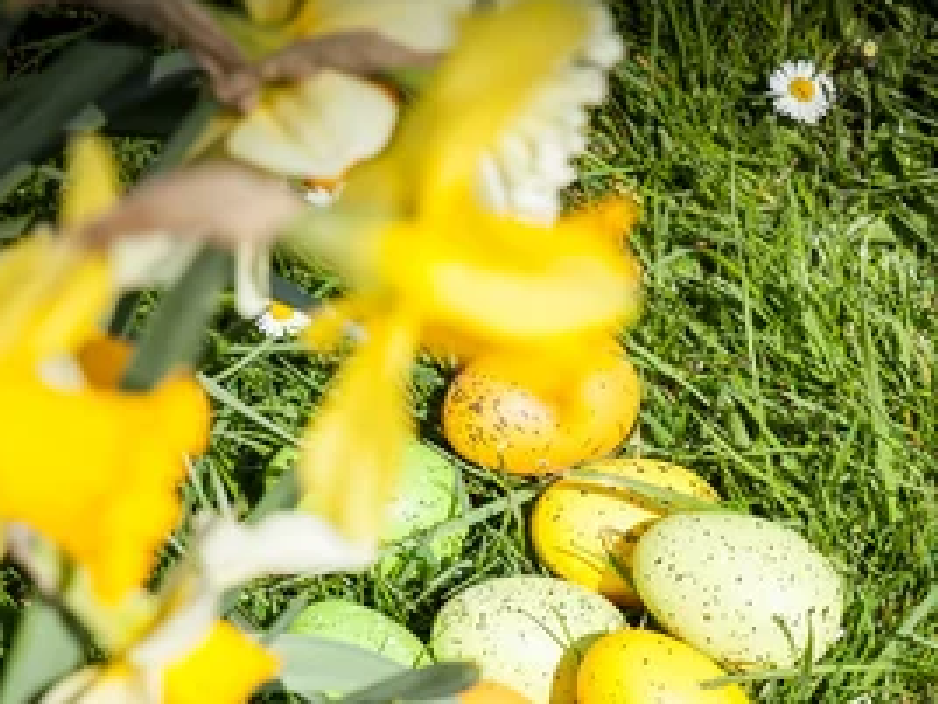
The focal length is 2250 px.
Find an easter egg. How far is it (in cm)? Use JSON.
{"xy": [740, 590], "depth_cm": 70.4}
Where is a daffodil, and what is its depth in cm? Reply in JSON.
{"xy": [453, 260], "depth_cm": 32.5}
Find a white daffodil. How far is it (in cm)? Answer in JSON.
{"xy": [166, 677], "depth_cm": 37.2}
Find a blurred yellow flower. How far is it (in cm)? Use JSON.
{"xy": [12, 450], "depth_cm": 31.3}
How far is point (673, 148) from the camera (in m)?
0.895
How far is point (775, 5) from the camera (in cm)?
93.3
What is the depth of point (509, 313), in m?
0.322
